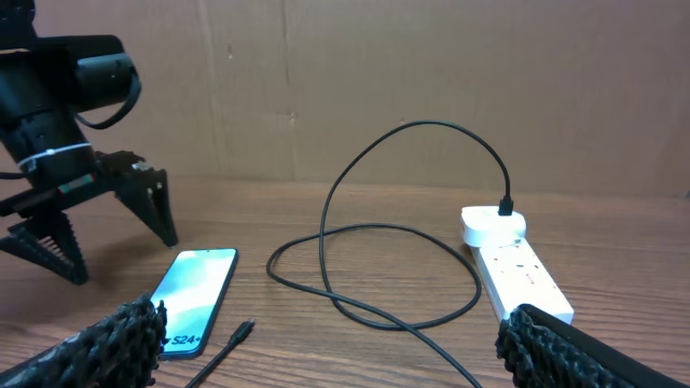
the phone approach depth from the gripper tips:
0.23 m.
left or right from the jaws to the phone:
Left.
